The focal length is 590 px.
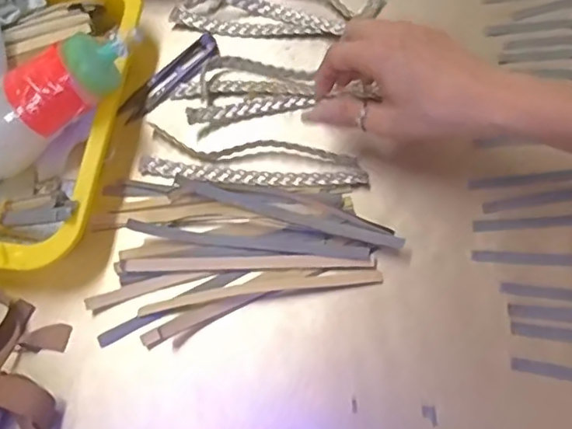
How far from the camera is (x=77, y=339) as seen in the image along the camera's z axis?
0.411m

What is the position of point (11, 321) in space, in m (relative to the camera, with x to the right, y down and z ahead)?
(-0.193, 0.075, 0.416)

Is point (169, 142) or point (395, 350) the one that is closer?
point (395, 350)

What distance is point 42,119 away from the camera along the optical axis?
0.410 metres

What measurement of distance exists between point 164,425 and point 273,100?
0.830 feet

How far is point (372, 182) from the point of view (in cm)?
43.7

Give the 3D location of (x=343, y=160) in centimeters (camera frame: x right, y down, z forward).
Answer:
(4.3, -4.0, 44.1)

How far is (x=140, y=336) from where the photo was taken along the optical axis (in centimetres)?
40.5

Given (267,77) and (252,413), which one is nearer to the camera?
(252,413)

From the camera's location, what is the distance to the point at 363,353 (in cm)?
39.2

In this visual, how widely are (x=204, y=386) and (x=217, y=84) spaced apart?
0.235 metres

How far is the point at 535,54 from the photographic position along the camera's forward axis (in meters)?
0.468

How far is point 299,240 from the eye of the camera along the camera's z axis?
0.421 metres

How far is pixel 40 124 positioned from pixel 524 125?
32.2 cm

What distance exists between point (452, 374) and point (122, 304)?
0.750 feet

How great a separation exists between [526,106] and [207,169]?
0.229 m

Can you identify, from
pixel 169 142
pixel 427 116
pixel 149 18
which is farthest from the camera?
pixel 149 18

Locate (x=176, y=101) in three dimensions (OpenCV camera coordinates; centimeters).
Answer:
(-8.9, -9.1, 47.9)

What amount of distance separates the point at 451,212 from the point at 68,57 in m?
0.285

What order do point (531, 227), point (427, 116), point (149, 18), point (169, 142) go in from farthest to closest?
point (149, 18), point (169, 142), point (531, 227), point (427, 116)

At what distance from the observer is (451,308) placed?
399mm

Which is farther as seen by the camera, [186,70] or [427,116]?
[186,70]

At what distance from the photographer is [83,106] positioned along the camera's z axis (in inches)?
16.39
